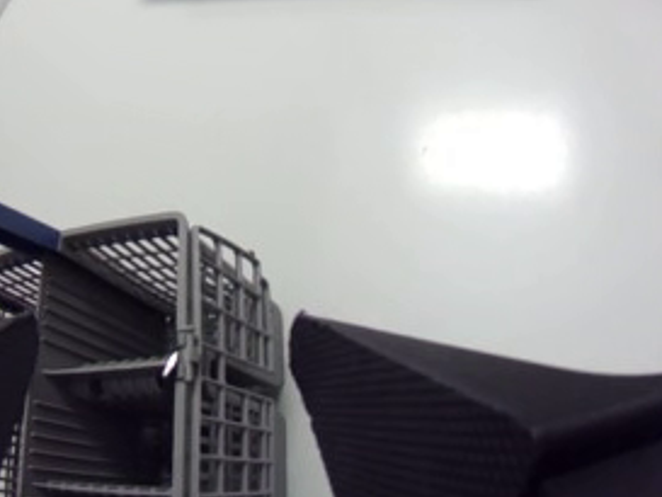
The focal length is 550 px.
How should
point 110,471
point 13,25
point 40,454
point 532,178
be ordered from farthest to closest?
point 13,25 → point 532,178 → point 110,471 → point 40,454

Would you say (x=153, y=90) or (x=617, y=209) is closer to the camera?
(x=617, y=209)

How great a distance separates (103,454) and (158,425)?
0.124ft

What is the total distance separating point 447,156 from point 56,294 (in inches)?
8.94

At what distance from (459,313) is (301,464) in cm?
11.2

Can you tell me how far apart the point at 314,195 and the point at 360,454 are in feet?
0.835

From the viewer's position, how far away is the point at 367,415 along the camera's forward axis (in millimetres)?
89

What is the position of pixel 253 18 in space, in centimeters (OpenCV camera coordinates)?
(-5.5, -18.3, 40.9)

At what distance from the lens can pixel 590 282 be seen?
0.270 metres

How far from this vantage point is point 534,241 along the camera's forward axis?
0.941 feet

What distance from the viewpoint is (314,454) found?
0.276 metres

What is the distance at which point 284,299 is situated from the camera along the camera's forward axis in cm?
31.6

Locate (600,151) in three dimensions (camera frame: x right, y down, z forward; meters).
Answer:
(0.161, -0.050, 0.292)

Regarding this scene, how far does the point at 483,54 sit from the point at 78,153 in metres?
0.323

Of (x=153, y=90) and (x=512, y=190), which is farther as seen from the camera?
(x=153, y=90)

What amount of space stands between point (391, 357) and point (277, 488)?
0.688 ft

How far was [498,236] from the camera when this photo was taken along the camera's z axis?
0.293 m

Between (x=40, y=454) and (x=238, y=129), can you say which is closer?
(x=40, y=454)

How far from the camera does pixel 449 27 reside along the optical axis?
35.2cm

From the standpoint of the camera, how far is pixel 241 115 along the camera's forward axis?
1.233ft

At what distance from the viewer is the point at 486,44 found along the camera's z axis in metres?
0.338

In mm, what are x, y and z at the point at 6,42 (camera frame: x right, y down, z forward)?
(-372, -243, 528)

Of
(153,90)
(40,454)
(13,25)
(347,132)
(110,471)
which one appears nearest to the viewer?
(40,454)
